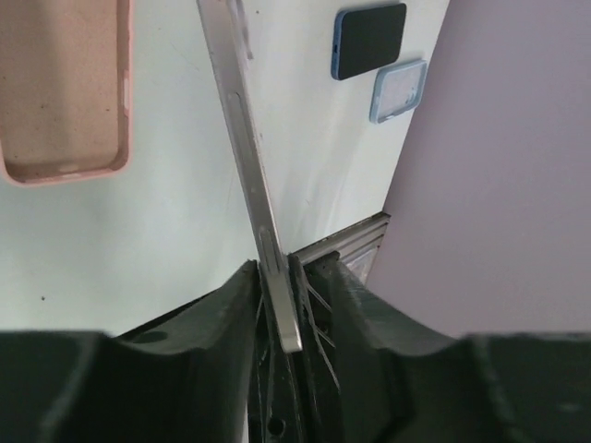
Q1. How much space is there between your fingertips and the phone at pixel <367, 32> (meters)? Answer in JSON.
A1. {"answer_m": 0.358}

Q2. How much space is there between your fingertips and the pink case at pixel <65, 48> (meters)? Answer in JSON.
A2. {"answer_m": 0.178}

